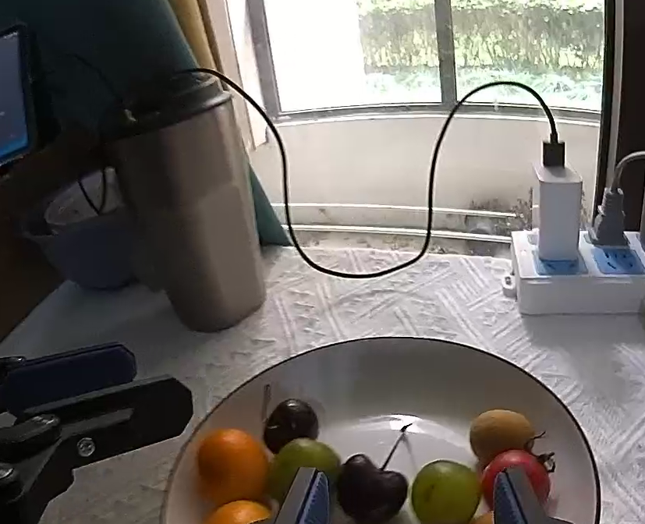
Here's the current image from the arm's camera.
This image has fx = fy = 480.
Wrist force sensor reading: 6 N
Operator: For this image, determine the depth of the power strip @ <581, 279>. Round it. Say it as you would aloud.
Robot: twenty-seven centimetres
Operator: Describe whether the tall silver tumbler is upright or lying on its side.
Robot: The tumbler is standing upright.
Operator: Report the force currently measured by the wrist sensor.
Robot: The wrist sensor measures a force of 6 N.
Operator: Depth order question: does the point at <232, 124> come after the point at <235, 501> going away from the camera?
Robot: yes
Operator: Distance of the white plate @ <517, 389> from the lens? Round it. Say it as you would aloud.
Robot: twenty centimetres
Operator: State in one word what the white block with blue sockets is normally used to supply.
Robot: Electricity
Operator: Which is nearest the camera out of the brown kiwi @ <501, 435> and the point at <117, 157>?
Robot: the brown kiwi @ <501, 435>
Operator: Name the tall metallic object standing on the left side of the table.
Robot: A tumbler with a dark lid
